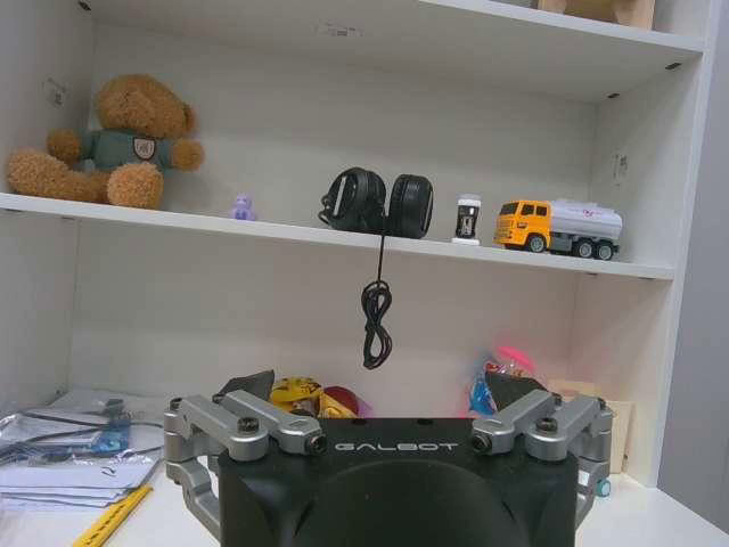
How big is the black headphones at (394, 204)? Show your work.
Physical span ≈ 16.4 cm
Opposite edges: (325, 195), (432, 210)
Span in the image = √((432 - 325)² + (210 - 195)²) = 108 px
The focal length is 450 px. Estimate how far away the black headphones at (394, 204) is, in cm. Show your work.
Depth = focal length · physical span / span in the image = 450 · 16.4 / 108 = 68.3 cm
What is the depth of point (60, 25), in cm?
67.2
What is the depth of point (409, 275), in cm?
86.5
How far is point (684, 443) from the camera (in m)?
0.97
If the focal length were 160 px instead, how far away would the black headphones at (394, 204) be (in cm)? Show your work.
Depth = focal length · physical span / span in the image = 160 · 16.4 / 108 = 24.3 cm
